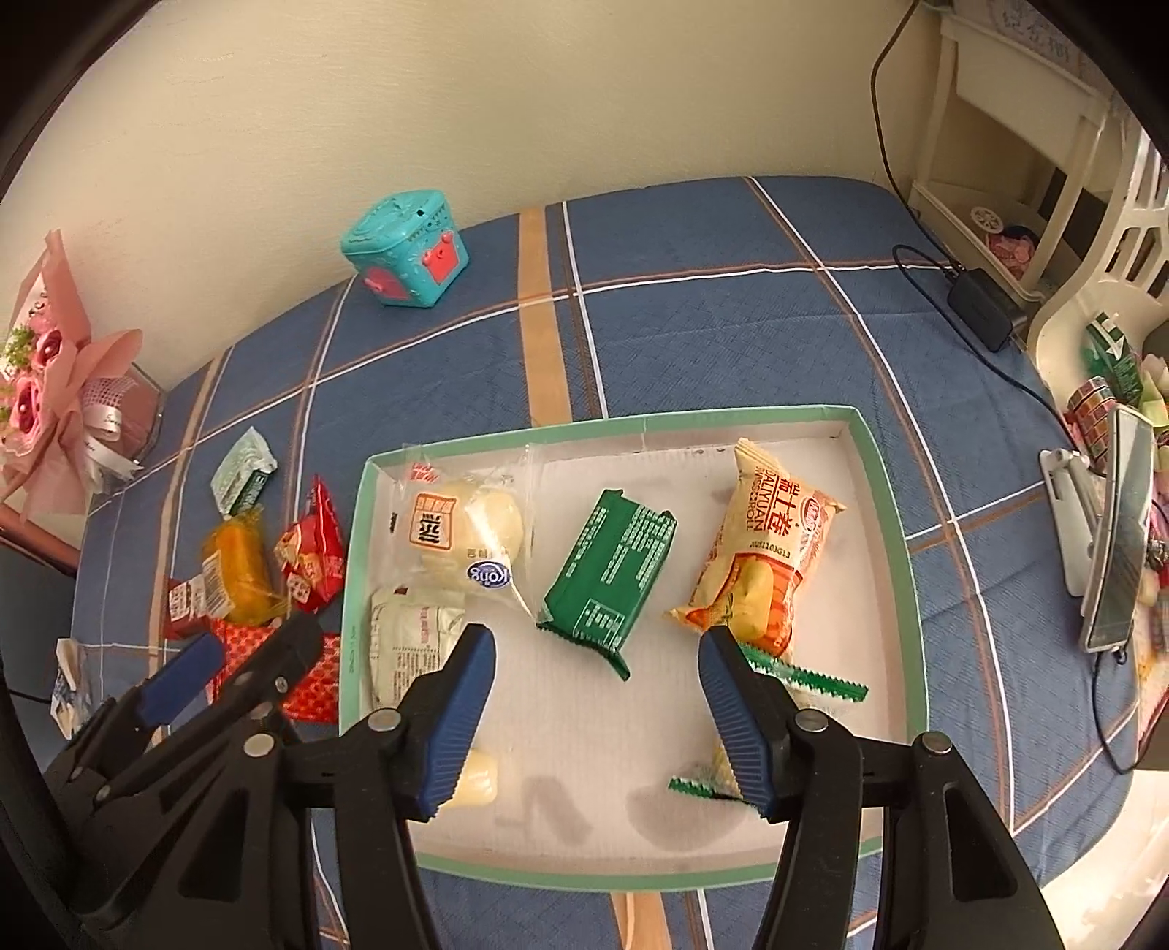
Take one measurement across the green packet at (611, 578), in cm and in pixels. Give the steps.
Actual size ≈ 7.0 cm
Endpoints: (583, 646), (643, 506)
Apparent size = √((643 − 583)² + (646 − 506)²) = 152 px
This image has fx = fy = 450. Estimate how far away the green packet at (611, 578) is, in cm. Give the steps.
Distance from the camera = focal length × actual size / apparent size = 450 × 7.0 / 152 = 20.7 cm
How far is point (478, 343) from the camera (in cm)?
30.3
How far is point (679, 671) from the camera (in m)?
0.208
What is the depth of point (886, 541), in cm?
19.7
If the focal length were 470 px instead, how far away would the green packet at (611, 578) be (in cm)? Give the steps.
Distance from the camera = focal length × actual size / apparent size = 470 × 7.0 / 152 = 21.6 cm
